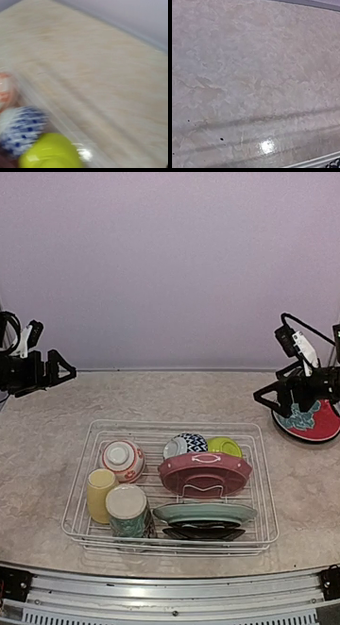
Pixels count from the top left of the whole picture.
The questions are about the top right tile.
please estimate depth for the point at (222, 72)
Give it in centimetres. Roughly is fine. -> I'd estimate 44 centimetres.
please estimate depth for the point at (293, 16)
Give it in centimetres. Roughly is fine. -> I'd estimate 61 centimetres.
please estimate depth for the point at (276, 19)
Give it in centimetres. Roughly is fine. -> I'd estimate 57 centimetres.
